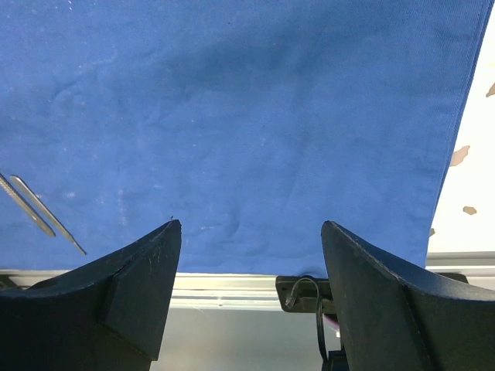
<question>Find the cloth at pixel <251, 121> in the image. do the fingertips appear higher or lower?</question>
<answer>Lower</answer>
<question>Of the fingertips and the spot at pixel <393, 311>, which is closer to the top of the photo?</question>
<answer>The fingertips</answer>
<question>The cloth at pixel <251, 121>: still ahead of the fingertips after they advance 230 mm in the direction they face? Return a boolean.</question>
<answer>False</answer>
